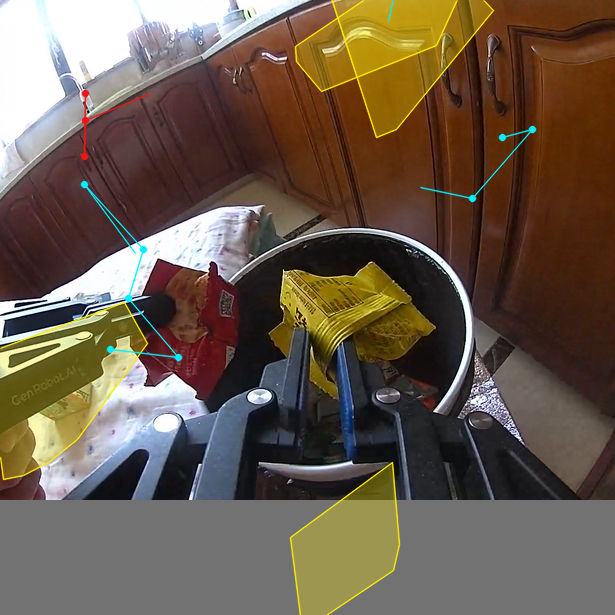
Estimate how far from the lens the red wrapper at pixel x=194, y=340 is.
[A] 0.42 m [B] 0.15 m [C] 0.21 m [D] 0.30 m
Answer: B
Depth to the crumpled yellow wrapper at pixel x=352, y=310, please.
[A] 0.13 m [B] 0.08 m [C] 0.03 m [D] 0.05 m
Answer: A
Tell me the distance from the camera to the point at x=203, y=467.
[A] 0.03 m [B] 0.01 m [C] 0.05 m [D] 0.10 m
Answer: C
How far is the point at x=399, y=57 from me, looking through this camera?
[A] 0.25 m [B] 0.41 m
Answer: B
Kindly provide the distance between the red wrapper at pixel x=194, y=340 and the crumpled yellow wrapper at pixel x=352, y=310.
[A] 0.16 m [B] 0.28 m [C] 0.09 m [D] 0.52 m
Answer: C
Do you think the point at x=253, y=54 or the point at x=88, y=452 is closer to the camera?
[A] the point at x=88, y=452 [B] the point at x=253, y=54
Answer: A
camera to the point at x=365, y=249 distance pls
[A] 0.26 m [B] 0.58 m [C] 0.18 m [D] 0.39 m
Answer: A
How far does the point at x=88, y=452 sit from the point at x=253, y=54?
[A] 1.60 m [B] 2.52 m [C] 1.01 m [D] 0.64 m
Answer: C
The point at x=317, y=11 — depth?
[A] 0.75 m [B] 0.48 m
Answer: B
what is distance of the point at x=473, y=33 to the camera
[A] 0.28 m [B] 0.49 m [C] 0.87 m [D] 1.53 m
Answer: A
